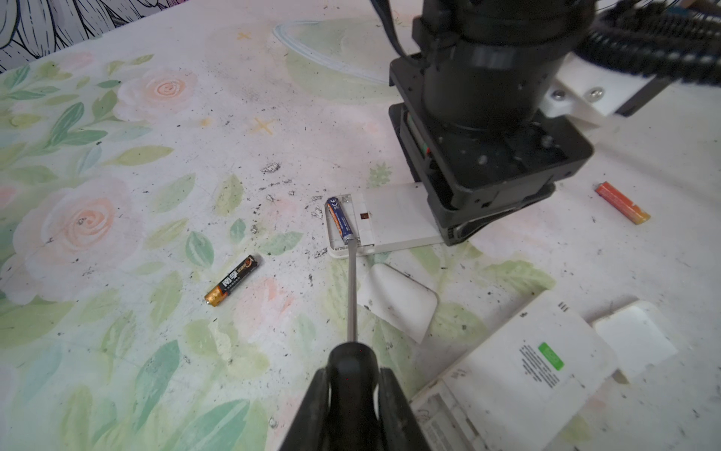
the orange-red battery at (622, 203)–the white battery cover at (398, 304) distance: 22.3 centimeters.
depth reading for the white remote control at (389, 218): 20.4 centimeters.
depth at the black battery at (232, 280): 18.7 centimeters.
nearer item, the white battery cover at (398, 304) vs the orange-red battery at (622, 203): The white battery cover.
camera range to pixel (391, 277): 18.7 centimeters.
